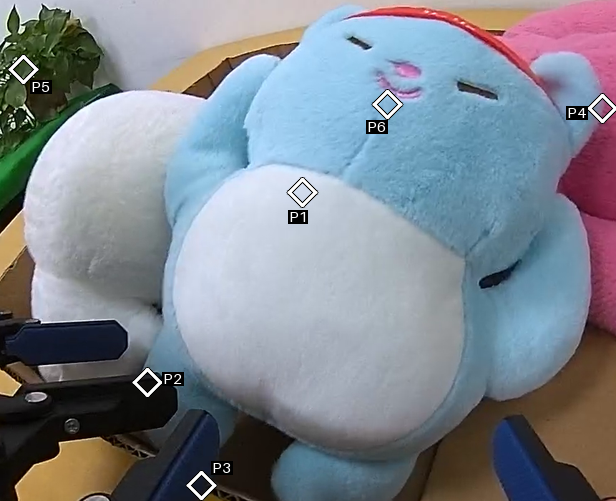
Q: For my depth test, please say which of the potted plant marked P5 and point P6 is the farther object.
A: the potted plant marked P5
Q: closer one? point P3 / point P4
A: point P3
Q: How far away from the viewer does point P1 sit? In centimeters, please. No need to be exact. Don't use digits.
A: thirteen centimetres
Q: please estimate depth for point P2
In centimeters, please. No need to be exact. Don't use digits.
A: thirteen centimetres
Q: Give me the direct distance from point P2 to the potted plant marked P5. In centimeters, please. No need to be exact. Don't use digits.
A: one hundred sixteen centimetres
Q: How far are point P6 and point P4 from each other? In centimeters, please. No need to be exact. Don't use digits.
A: eleven centimetres
